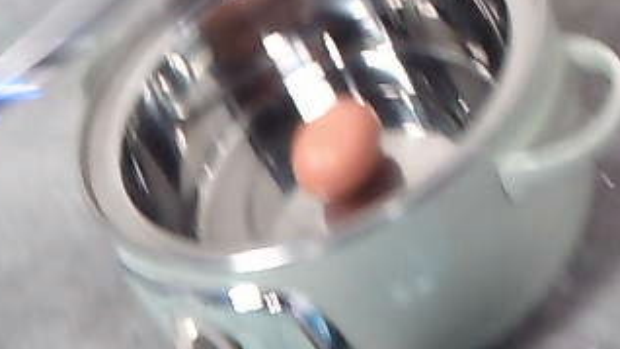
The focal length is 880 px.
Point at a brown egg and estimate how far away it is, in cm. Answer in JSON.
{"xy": [336, 147], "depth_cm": 44.6}
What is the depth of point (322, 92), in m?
0.497
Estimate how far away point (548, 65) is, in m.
0.360
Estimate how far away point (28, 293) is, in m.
0.594
